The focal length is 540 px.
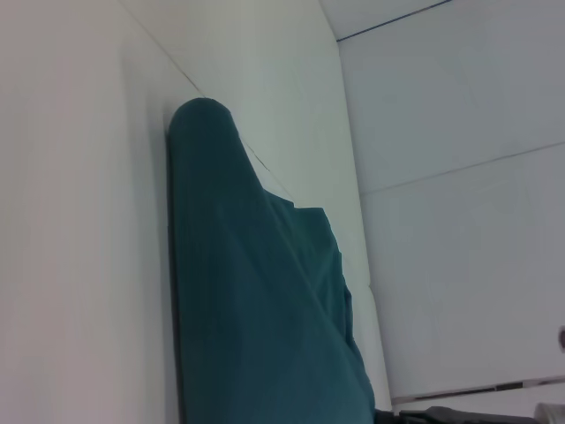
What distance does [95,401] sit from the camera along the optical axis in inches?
10.18

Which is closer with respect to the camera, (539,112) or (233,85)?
(233,85)

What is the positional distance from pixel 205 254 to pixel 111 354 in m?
0.083

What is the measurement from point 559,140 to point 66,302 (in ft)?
2.828

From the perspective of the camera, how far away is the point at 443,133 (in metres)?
0.996

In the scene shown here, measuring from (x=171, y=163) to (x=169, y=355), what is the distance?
0.132m

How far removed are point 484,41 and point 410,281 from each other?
475 millimetres

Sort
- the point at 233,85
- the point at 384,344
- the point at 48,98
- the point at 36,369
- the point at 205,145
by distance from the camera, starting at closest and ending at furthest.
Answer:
1. the point at 36,369
2. the point at 48,98
3. the point at 205,145
4. the point at 233,85
5. the point at 384,344

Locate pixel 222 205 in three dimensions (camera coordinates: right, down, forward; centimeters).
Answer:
(-3.5, -0.7, 34.2)

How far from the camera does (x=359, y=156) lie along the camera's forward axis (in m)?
1.063

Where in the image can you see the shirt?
[255,318]

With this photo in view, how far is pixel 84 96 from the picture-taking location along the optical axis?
30.6cm

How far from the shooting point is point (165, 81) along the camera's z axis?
404mm

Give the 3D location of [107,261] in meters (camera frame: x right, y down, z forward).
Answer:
(-0.091, 0.024, 0.291)

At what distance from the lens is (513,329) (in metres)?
0.827

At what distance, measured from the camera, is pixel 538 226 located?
2.823ft

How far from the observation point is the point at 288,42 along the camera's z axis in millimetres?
785

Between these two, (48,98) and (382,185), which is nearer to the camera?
(48,98)
